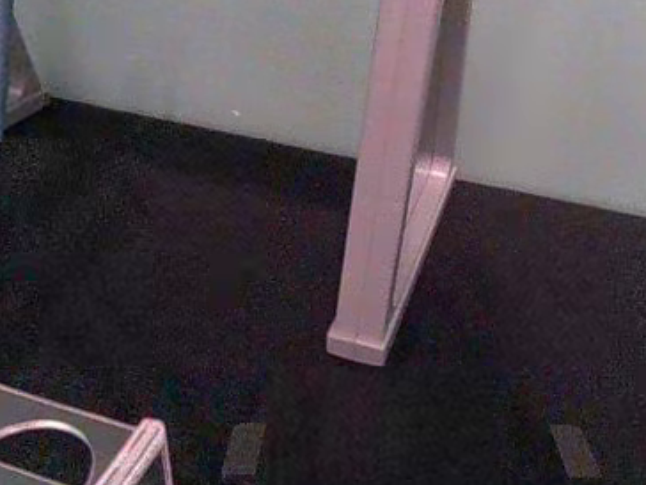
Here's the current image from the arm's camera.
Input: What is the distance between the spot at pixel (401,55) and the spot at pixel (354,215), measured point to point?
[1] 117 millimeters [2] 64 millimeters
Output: 2
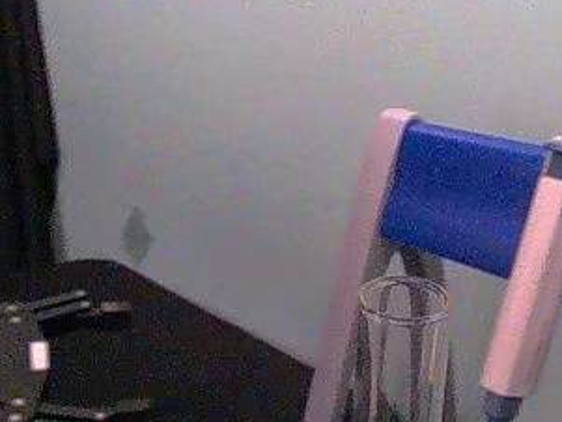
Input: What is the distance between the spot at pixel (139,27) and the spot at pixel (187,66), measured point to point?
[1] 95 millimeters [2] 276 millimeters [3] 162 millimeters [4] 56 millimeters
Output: 1
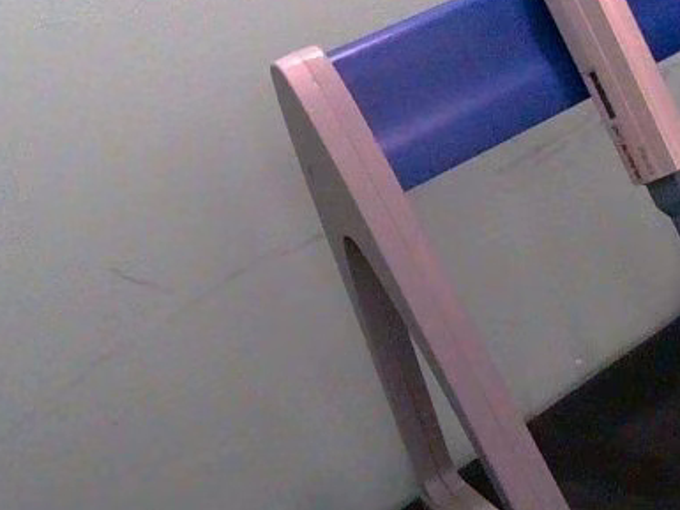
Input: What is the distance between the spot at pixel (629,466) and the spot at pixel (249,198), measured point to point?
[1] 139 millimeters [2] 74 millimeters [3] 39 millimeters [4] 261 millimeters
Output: 4
